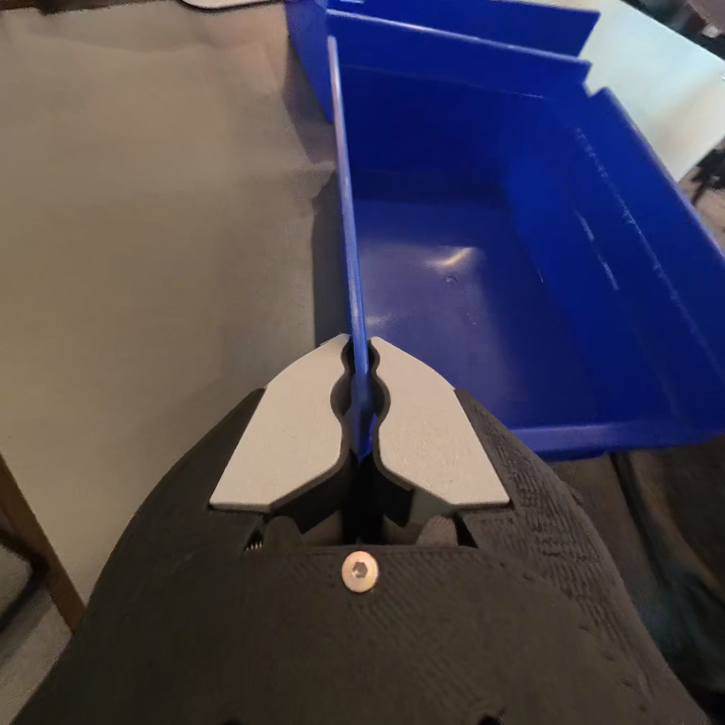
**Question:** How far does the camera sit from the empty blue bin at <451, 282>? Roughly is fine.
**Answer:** 26 cm

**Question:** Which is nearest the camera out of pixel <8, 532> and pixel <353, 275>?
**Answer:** pixel <353, 275>

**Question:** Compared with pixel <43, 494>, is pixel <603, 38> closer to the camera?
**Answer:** no

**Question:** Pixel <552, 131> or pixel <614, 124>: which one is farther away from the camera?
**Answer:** pixel <552, 131>

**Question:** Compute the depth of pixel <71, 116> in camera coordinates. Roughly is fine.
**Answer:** 27 cm

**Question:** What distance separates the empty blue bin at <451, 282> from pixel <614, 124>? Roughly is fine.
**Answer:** 15 cm

